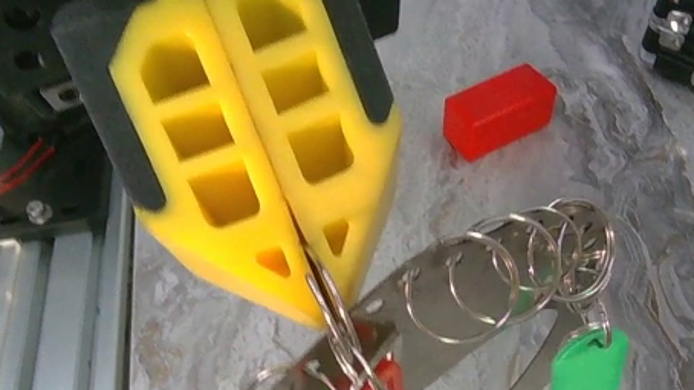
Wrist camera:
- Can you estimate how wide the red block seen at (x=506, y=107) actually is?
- 3.7 centimeters.
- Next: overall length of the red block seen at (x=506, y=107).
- 6.9 centimeters.
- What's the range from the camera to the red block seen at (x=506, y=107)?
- 33.7 centimeters.
